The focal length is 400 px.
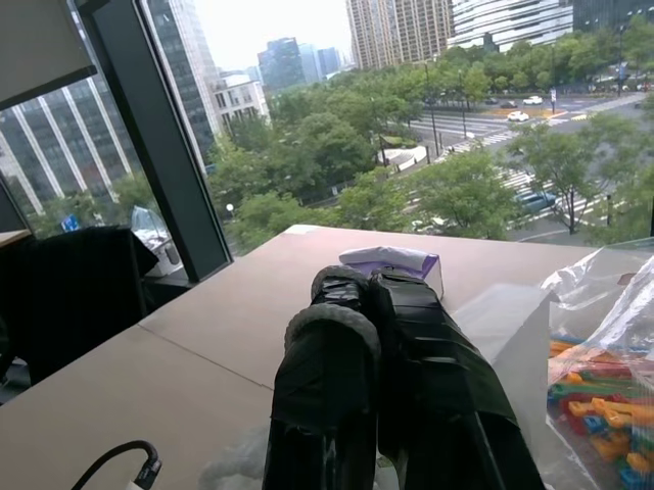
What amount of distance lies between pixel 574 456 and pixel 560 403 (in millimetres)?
31

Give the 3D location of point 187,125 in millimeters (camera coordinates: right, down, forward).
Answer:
(-394, -364, 1194)

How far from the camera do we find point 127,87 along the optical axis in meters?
1.034

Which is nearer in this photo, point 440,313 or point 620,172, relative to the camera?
point 440,313

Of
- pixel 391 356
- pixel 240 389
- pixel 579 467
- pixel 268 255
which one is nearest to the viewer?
pixel 391 356

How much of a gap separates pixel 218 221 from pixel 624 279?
1172 mm

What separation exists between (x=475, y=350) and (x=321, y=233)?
73.2cm

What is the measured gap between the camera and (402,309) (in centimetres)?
7.0

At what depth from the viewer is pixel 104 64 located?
0.988 metres

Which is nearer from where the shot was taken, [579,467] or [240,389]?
[579,467]

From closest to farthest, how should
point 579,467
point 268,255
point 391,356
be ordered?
point 391,356 < point 579,467 < point 268,255

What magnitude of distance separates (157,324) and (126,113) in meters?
0.662

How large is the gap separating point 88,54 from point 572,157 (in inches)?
46.38

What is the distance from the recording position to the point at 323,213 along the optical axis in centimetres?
118.7

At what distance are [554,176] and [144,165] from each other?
3.358 ft

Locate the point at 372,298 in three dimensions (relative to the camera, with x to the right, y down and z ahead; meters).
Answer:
(0.010, 0.010, 0.080)

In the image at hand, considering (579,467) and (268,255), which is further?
(268,255)

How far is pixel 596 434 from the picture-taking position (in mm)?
239

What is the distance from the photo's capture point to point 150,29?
1.054 metres

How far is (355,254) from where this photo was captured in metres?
0.485

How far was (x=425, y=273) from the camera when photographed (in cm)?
42.8

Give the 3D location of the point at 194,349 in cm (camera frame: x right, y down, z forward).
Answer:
(-17.2, 14.1, 55.2)

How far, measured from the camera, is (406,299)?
0.074 meters
